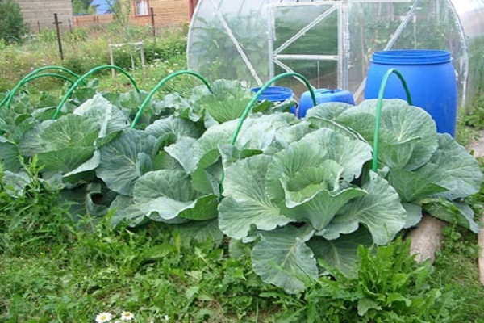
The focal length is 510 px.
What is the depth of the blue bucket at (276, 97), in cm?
383.6
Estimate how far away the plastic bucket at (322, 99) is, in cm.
345.9
